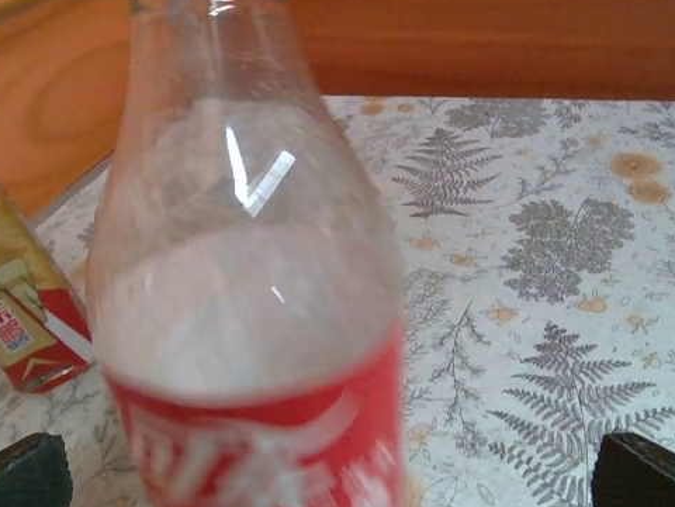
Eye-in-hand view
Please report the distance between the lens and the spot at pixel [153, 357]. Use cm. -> 11.2 centimeters
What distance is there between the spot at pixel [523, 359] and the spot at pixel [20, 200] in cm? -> 55.7 centimeters
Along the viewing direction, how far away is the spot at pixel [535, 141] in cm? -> 53.6 centimeters
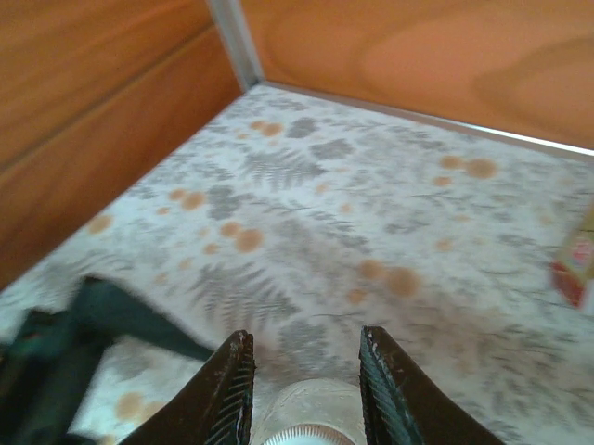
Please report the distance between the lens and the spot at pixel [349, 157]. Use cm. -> 56.2 centimeters
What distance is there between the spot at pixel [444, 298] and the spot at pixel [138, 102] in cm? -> 62.9 centimeters
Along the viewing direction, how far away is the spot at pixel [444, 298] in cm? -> 38.2 centimeters
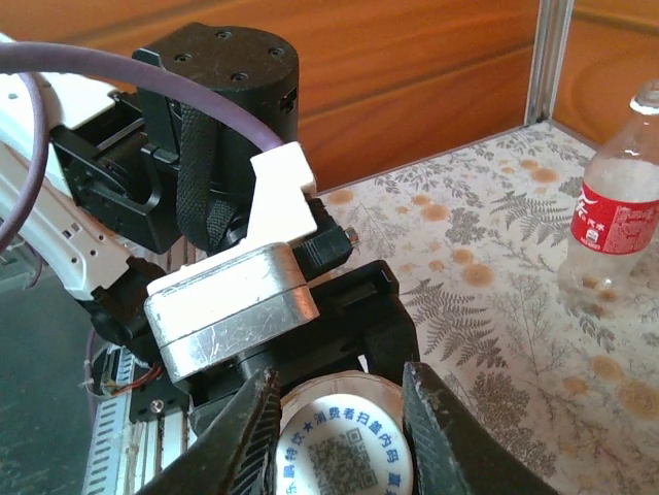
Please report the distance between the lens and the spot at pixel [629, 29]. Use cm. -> 60.4 centimeters
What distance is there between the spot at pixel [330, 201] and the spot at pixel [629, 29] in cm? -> 53.2 centimeters
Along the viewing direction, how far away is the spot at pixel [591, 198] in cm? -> 36.9 centimeters
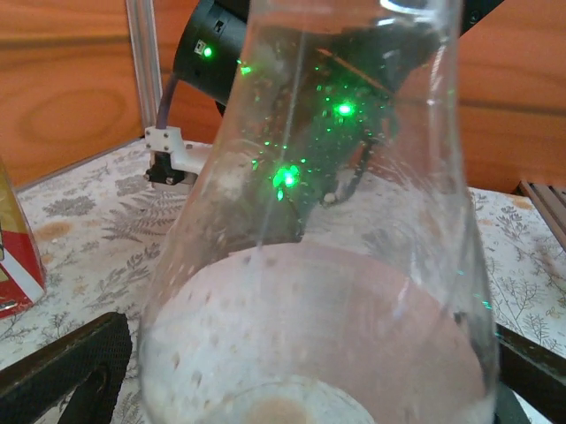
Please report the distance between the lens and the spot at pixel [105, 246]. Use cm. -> 37.6 centimeters
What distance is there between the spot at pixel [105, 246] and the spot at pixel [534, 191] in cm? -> 63.9 centimeters
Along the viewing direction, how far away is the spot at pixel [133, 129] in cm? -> 73.8 centimeters
